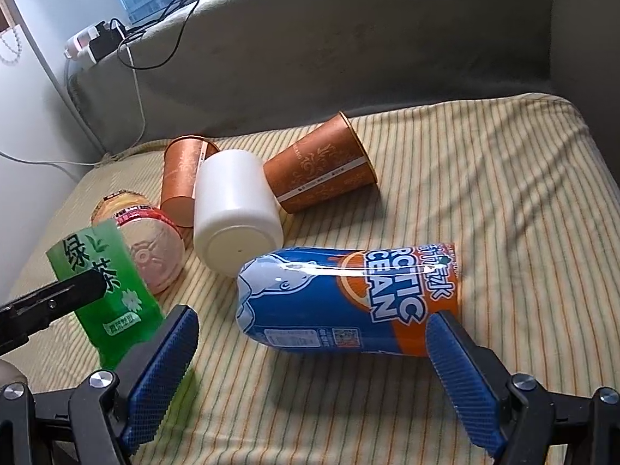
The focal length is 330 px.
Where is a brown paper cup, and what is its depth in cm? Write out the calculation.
Pixel: (327, 164)
Edges: (301, 138), (333, 197)
Span in pixels = √((333 - 301)² + (197 - 138)²) = 67 px
True span ≈ 5.7 cm
Depth = focal length × true span / span in pixels = 330 × 5.7 / 67 = 28.1 cm
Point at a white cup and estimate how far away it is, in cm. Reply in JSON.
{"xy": [236, 225], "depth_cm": 23.4}
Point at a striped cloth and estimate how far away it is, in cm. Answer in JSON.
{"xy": [336, 464], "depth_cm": 15.2}
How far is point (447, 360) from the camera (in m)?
0.09
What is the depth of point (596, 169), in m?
0.22
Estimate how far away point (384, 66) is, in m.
0.39
